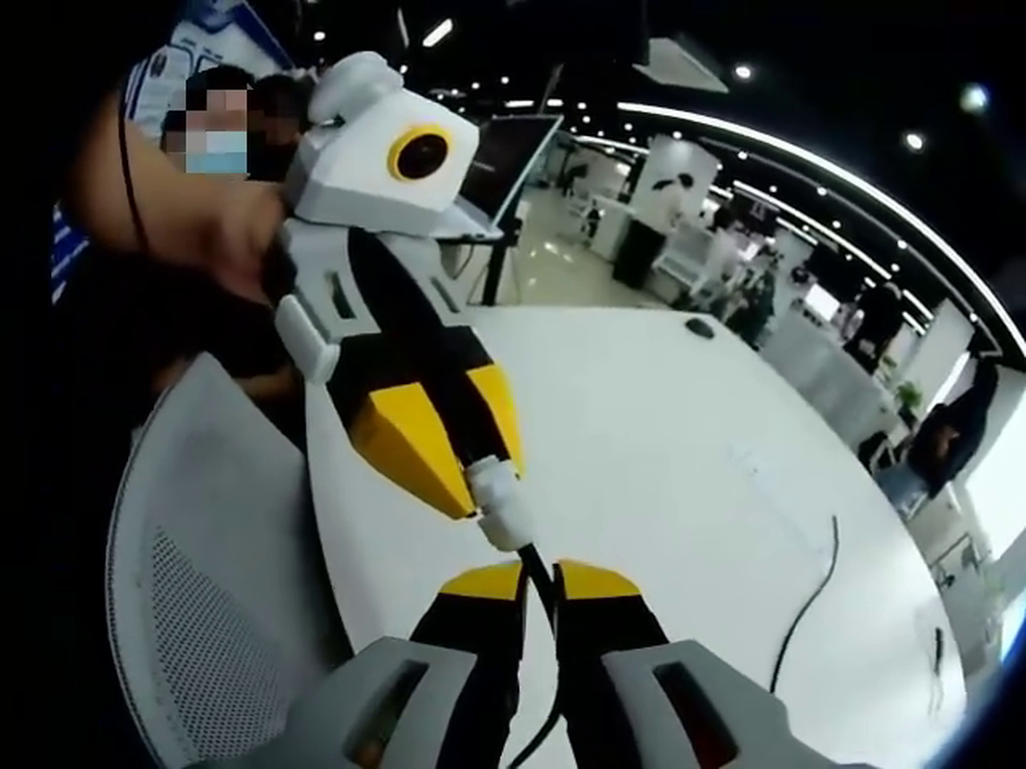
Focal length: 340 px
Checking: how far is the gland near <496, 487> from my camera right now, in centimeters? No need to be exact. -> 10
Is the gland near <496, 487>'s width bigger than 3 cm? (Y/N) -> N
